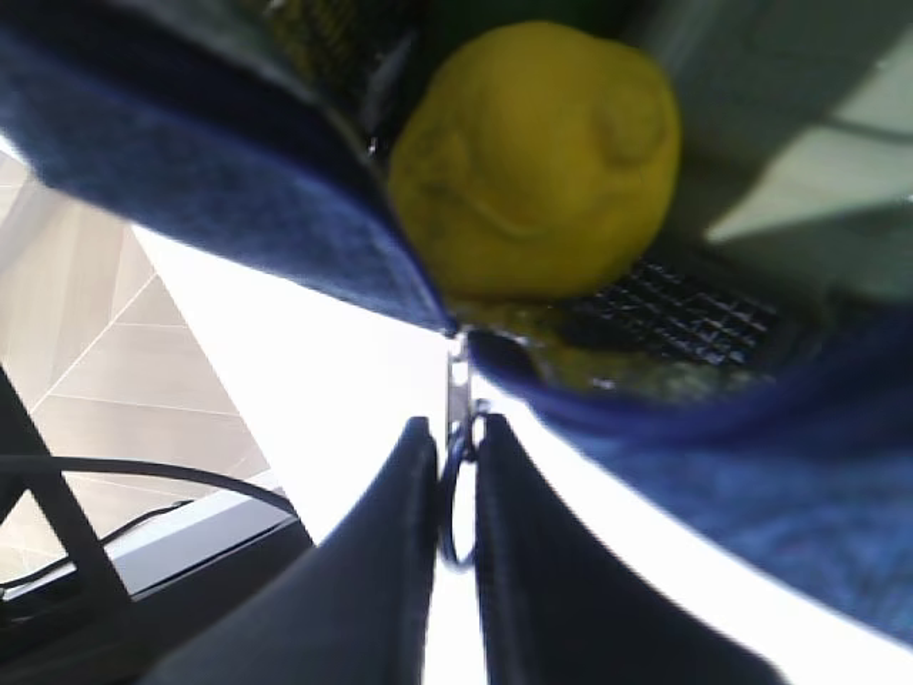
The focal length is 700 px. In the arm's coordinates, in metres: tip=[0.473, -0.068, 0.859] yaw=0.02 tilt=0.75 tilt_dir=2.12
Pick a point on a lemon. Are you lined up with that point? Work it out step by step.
Lemon: pixel (531, 159)
Going straight down, the gripper lands at: (588, 460)
Offset right in the image: about 0.016 m (as if seen from straight overhead; perspective puts the point's pixel left of the landing spot)
Offset up in the image: about 0.053 m
Image right, in the arm's axes = (cos(yaw), sin(yaw)) = (cos(0.02), sin(0.02)) = (1.000, 0.020)
Image up, in the arm's axes = (-sin(yaw), cos(yaw)) = (-0.020, 1.000)
Move = offset right * image right + offset up * image up = 0.016 * (1.000, 0.020) + 0.053 * (-0.020, 1.000) = (0.015, 0.053) m
Goal = tip + move = (0.473, -0.068) + (0.015, 0.053) = (0.488, -0.015) m
Length of the move = sqrt(0.015^2 + 0.053^2) = 0.055 m
Lined up (within 0.02 m)? 0.055 >= 0.02, so no
